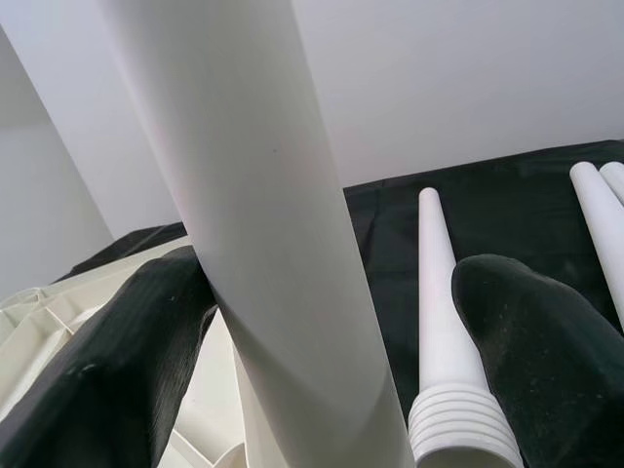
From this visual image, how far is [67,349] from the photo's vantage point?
0.060 m

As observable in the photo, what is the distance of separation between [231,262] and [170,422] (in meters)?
0.031

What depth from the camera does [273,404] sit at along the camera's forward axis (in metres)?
0.083

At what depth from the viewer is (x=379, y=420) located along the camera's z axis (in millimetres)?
91

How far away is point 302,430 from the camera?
8.4 cm

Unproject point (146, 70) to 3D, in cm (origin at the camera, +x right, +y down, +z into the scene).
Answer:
(-2.7, -2.6, 6.4)

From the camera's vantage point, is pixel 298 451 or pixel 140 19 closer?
pixel 140 19

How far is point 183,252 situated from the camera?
85 mm

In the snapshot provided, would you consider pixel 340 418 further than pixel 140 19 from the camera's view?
Yes

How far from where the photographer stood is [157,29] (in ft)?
0.203

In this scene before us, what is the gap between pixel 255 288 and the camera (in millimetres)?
77

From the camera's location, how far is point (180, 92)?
0.212ft

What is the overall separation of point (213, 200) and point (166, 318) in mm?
22

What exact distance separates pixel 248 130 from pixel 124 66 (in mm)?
24

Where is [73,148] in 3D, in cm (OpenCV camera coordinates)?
(-51.6, -17.4, 84.5)

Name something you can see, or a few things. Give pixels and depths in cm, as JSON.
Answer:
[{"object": "leg", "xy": [264, 195], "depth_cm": 7.0}]
